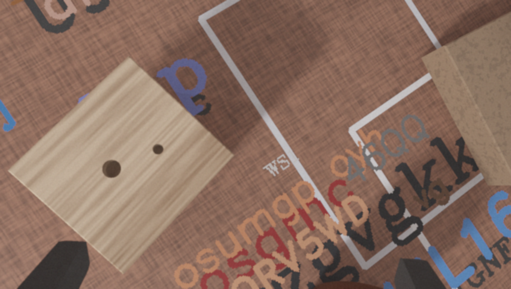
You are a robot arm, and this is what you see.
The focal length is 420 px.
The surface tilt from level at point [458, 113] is 90 deg.
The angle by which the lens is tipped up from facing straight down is 11 deg.
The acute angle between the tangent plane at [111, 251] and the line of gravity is 90 deg.
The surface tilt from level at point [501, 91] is 0 deg.
